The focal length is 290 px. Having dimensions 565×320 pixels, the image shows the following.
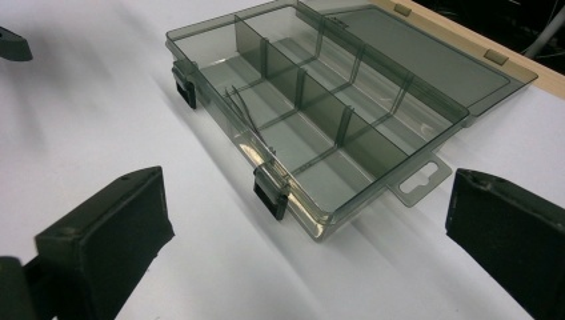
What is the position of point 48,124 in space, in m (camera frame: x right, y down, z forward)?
(-0.178, -0.027, 0.220)

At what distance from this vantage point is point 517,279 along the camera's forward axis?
0.070 meters

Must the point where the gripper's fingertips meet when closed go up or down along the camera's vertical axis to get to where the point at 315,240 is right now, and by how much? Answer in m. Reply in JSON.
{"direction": "down", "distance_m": 0.042}

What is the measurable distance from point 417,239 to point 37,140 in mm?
272

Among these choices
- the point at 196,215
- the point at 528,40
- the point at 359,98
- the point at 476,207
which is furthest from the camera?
the point at 528,40

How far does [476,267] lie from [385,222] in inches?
2.20

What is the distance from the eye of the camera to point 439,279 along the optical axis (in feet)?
0.539

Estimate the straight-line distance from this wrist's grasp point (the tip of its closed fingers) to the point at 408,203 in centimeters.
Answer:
7.4

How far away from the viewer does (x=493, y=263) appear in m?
0.076

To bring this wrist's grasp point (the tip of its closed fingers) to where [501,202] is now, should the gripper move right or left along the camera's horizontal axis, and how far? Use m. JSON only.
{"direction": "right", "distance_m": 0.046}

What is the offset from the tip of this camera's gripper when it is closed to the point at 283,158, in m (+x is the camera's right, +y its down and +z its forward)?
(-0.008, -0.008, 0.098)

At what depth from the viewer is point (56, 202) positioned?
0.182 meters

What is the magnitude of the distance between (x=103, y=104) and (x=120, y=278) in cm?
21.3

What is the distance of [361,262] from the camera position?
0.168 meters

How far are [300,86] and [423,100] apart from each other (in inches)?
3.59

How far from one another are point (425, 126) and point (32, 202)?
27.7cm

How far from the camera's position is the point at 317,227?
15.7 cm

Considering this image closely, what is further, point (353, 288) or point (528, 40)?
point (528, 40)

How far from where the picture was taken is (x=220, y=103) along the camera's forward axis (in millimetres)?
190

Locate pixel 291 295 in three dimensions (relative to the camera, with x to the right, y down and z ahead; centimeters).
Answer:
(0.5, 7.3, 15.6)

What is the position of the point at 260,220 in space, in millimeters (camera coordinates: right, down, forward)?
(-13, 38, 181)

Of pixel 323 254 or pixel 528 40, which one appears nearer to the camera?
pixel 323 254

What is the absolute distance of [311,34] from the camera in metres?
0.279

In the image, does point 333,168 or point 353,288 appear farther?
point 333,168

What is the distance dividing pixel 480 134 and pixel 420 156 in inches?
4.13

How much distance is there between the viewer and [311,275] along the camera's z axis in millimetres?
163

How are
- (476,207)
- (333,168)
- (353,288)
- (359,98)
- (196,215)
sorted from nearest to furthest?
(476,207) → (353,288) → (196,215) → (333,168) → (359,98)
